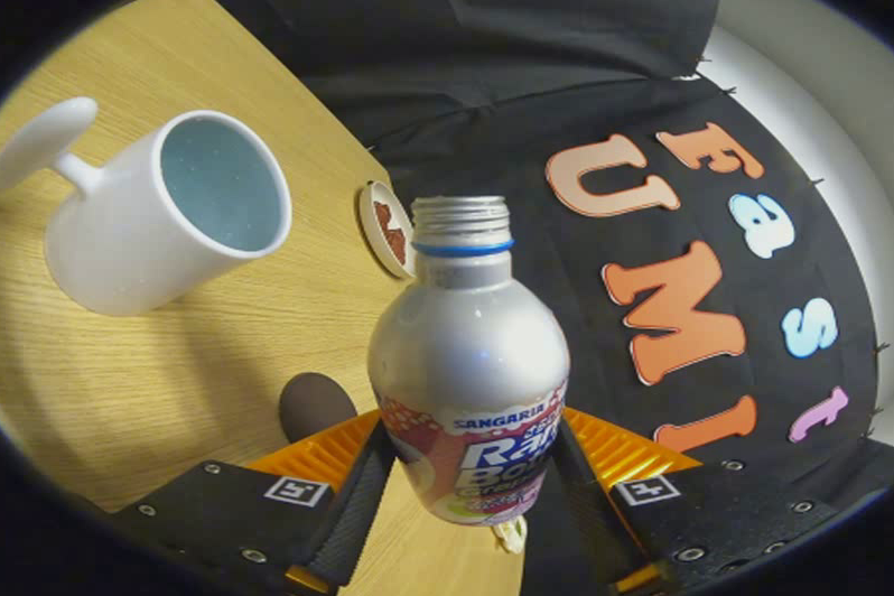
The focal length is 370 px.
(1) The silver bottle width? A rough figure will do. Tell me briefly.
Solution: I'd say 0.06 metres.
